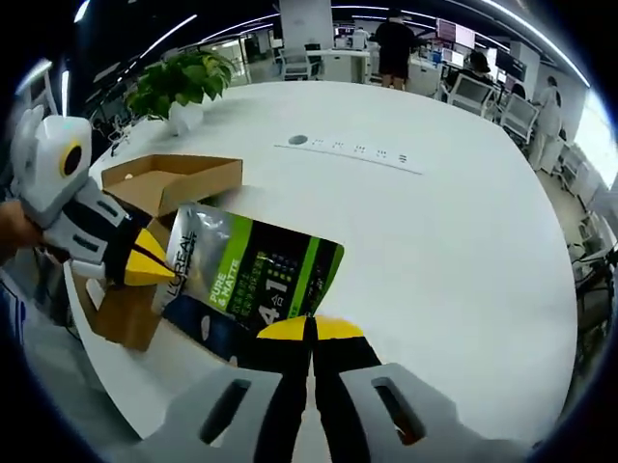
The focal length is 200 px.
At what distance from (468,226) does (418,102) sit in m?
0.569

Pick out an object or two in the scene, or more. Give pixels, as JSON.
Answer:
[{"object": "shoe box", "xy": [159, 188]}]

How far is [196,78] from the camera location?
0.385m

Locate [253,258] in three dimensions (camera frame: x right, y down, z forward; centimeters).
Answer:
(-4.2, 2.3, 14.9)

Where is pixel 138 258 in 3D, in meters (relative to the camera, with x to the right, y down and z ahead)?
(-0.135, 0.024, 0.117)

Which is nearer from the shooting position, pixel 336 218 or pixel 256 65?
pixel 336 218

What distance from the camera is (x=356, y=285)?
0.204 meters

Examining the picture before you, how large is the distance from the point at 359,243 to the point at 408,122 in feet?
1.351

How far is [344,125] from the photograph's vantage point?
1.395ft

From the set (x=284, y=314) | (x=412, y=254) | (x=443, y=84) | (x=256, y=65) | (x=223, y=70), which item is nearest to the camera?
(x=284, y=314)

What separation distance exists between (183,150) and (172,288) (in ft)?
1.505

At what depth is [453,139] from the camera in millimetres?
384

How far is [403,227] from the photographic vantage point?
24.3 cm

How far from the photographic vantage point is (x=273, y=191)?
30.4 centimetres

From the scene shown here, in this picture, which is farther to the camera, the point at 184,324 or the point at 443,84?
the point at 443,84

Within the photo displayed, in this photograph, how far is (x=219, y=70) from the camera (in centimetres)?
45.5

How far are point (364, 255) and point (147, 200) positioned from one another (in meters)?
0.293

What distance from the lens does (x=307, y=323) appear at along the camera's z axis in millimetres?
96
